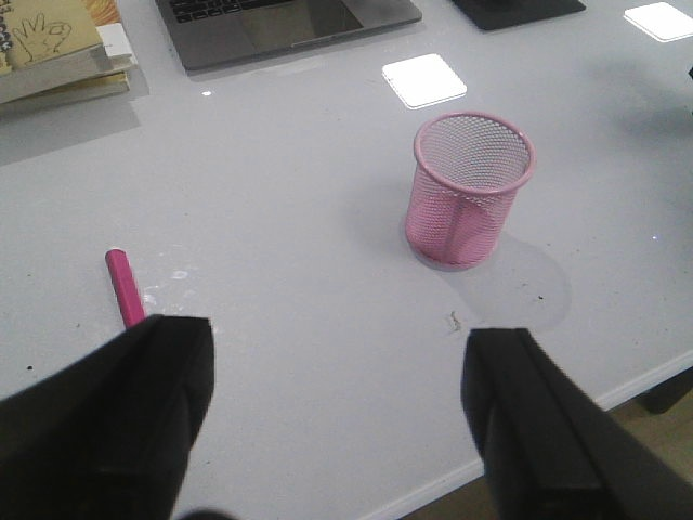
Camera distance of the surface at (240, 231)? Answer: 461 millimetres
Estimate depth: the surface at (284, 398). Answer: 372 millimetres
From the viewpoint of this shot, is the surface at (225, 488) under 500 millimetres away? Answer: yes
